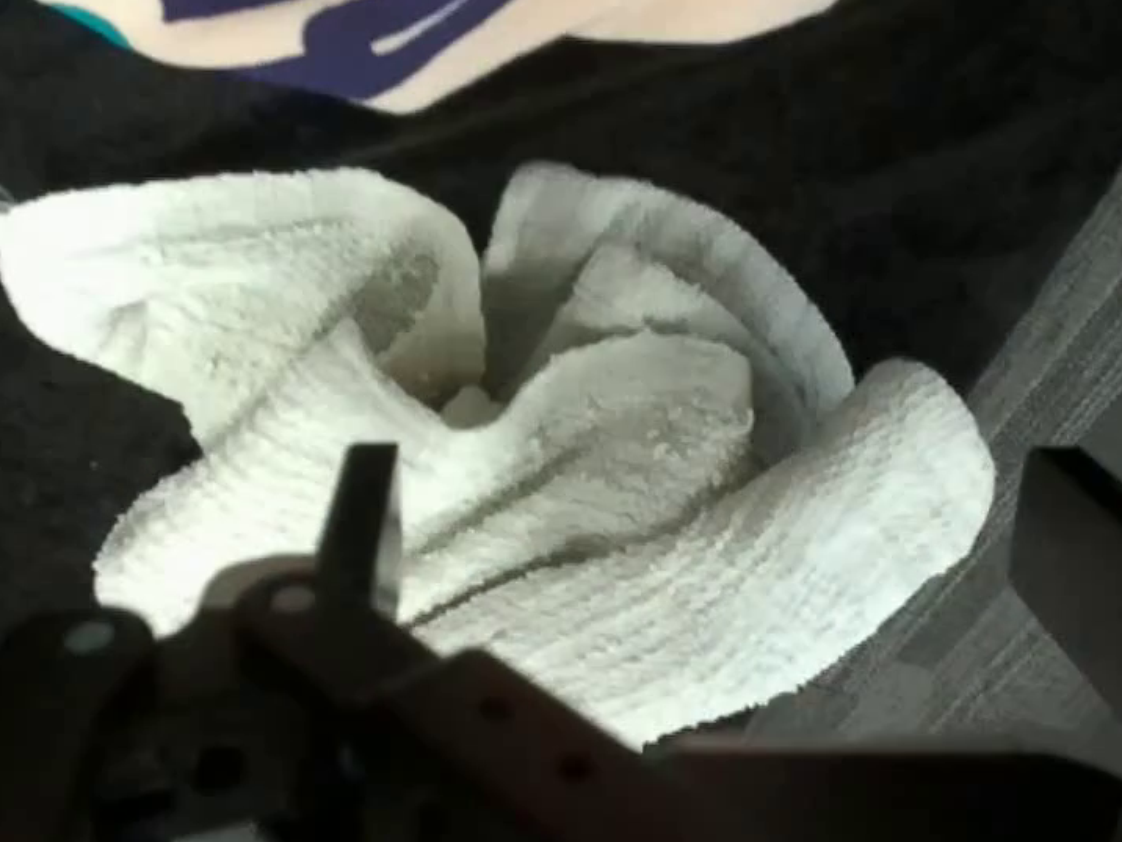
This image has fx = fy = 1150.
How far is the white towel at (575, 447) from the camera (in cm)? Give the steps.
True size ≈ 18.6 cm
Edges: (22, 320), (973, 540)
Size in the image = √((973 − 22)² + (540 − 320)²) = 976 px
Distance = focal length × true size ÷ size in the image = 1150 × 18.6 ÷ 976 = 21.9 cm
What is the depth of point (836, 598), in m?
0.210
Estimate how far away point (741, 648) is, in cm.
20.4
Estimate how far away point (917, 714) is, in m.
1.455
